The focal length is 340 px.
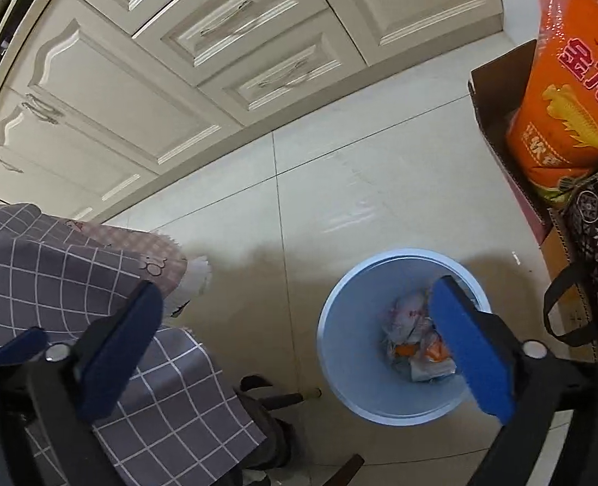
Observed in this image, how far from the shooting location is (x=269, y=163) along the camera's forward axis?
980 mm

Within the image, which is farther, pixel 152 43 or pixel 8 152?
pixel 8 152

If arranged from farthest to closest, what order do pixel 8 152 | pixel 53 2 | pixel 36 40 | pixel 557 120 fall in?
pixel 8 152
pixel 36 40
pixel 53 2
pixel 557 120

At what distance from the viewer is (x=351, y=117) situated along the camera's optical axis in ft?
2.859

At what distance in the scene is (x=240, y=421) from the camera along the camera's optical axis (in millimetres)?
325

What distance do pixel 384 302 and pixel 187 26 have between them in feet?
2.316

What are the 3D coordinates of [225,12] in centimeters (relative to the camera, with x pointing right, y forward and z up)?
(-15.8, 57.8, 48.2)

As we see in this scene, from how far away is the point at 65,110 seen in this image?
75.0 centimetres

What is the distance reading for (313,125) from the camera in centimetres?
93.0

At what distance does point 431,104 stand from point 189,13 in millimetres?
623

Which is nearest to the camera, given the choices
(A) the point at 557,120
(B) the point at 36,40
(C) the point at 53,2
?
(A) the point at 557,120

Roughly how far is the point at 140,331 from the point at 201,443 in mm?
261

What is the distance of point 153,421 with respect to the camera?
10.58 inches

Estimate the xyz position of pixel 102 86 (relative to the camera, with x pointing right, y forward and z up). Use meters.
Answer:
(-0.525, 0.708, 0.391)

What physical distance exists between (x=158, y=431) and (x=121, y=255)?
223 mm

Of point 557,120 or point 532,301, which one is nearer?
point 557,120

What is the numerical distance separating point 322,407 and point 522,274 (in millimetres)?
519

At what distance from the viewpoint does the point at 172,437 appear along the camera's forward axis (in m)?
0.272

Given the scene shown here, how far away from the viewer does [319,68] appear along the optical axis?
77.0 centimetres

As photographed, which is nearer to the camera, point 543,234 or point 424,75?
point 543,234

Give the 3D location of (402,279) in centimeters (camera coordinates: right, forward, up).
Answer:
(17.2, 54.8, -6.4)

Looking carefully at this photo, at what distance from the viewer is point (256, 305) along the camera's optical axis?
0.880 m

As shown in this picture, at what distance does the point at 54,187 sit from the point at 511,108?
5.146 ft
